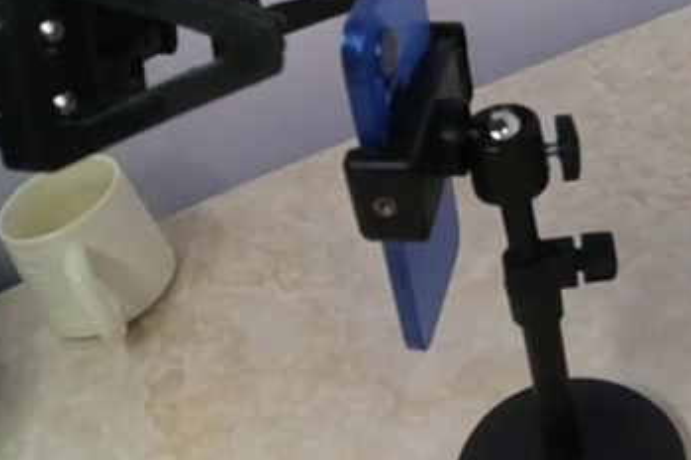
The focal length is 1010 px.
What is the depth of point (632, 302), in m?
0.567
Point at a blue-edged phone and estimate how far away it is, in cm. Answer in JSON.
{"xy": [389, 12], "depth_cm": 29.2}
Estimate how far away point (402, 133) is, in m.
0.296
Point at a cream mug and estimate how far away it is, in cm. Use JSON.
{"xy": [94, 260], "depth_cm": 61.3}
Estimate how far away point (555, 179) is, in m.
0.665
